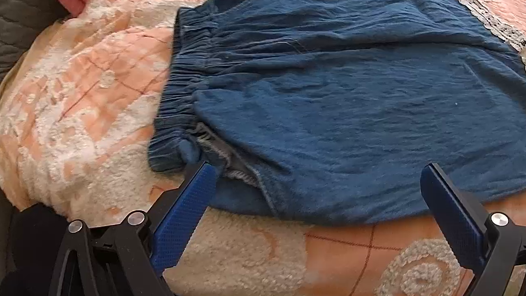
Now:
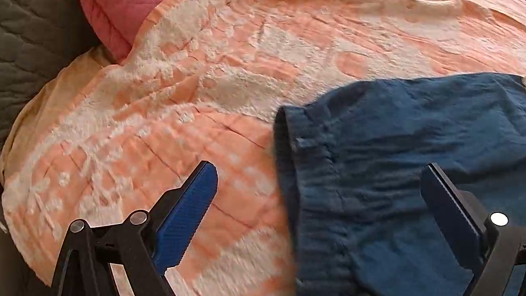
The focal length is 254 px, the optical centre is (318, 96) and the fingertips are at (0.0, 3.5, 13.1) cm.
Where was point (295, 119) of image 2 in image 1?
[185, 14]
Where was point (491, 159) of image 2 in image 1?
[379, 30]
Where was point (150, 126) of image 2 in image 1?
[93, 48]
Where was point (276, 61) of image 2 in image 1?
out of view
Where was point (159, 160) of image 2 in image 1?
[94, 65]
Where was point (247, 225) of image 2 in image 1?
[141, 92]
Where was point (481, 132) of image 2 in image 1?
[376, 15]
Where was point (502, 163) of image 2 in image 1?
[396, 35]
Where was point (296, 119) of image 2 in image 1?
[186, 14]
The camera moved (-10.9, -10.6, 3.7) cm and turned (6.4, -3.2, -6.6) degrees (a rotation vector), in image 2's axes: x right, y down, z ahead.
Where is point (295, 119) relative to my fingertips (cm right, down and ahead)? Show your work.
In image 1: (185, 14)
Lens distortion: too large to triangulate
Estimated depth ~ 24.4 cm
Right of the camera = (x - centre x) * depth / focal length = (295 - 318) * 24.4 / 254 = -2.2 cm
Down from the camera = (y - centre y) * depth / focal length = (119 - 96) * 24.4 / 254 = 2.2 cm
From the fingertips = (right, down, depth) - fingertips = (-2.2, 2.2, 24.4) - (0.0, 3.5, 13.1) = (-2.2, -1.3, 11.3) cm
Would the fingertips close on that exact spot? no
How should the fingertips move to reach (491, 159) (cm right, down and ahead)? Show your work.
In image 1: (379, 30)
Lens distortion: too large to triangulate
Estimated depth ~ 23.4 cm
Right of the camera ~ 19.8 cm
Down from the camera ~ 7.3 cm
From the fingertips = (right, down, depth) - fingertips = (19.8, 7.3, 23.4) - (0.0, 3.5, 13.1) = (19.8, 3.8, 10.3) cm
Would the fingertips close on that exact spot? no
